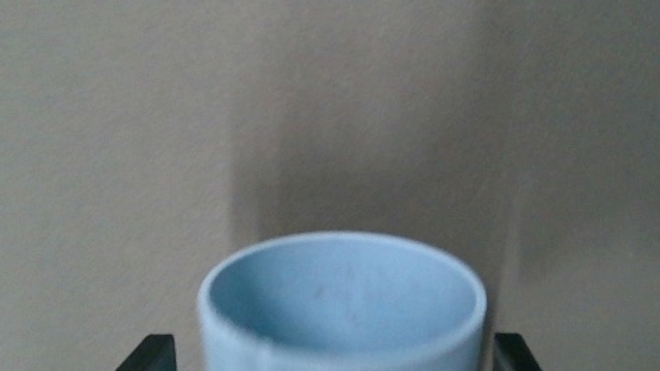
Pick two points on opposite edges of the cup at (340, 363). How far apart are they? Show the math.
True size ≈ 7.3 cm
Edges: (205, 363), (476, 363)
Size in pixels = 476 − 205 = 271 px
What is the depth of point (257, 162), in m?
0.189
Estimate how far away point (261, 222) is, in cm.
19.2
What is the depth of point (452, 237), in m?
0.188
